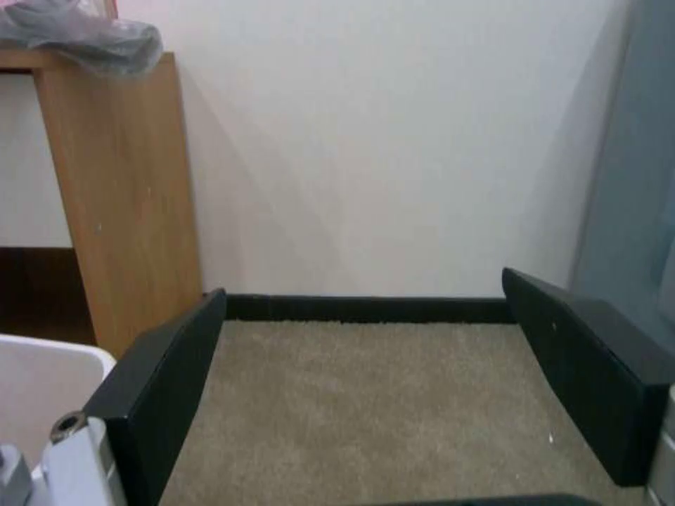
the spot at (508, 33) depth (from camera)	25.2 inches.
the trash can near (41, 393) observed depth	11.7 inches.
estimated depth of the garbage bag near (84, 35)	14.6 inches.
